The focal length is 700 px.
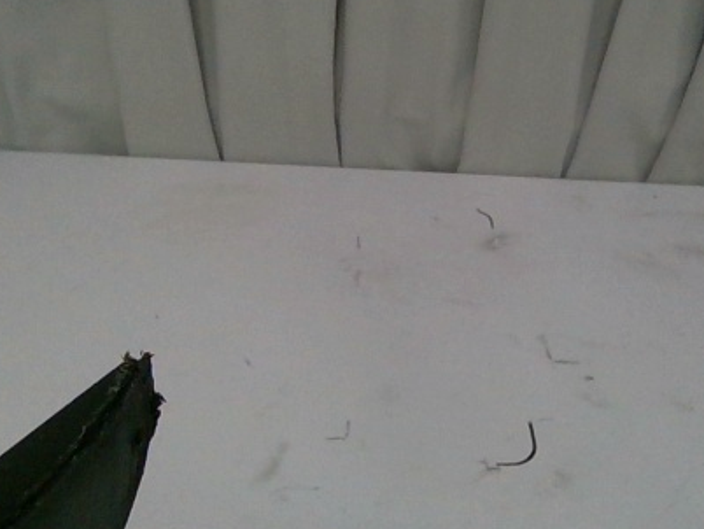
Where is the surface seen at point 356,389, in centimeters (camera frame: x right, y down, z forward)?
(0.3, 8.0, 45.9)

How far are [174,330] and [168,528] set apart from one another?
162 mm

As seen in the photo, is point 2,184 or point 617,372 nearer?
point 617,372

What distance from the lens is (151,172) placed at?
693mm

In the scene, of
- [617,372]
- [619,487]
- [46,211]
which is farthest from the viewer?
[46,211]

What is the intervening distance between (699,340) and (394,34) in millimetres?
354

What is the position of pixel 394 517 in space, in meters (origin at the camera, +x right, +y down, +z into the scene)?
(0.023, 0.135, 0.381)

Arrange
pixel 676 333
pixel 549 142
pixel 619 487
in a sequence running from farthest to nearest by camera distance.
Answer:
pixel 549 142 → pixel 676 333 → pixel 619 487

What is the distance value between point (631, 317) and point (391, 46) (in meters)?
0.309

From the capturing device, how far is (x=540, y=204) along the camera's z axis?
0.666m

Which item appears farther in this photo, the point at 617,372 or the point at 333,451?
the point at 617,372

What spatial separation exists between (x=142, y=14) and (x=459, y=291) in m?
0.364

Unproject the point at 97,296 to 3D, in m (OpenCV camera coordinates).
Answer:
(-0.192, 0.024, 0.533)

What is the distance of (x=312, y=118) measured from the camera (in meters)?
0.673

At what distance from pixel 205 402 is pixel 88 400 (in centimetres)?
37.0

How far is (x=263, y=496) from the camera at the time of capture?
389 mm

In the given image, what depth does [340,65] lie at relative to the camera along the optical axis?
63.9 cm

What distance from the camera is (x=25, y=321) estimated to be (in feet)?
1.661

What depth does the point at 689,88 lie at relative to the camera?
2.040 ft

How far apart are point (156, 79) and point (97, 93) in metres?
0.076

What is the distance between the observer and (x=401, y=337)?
0.503 m

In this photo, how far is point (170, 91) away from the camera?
66.0cm

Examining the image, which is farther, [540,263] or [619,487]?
[540,263]
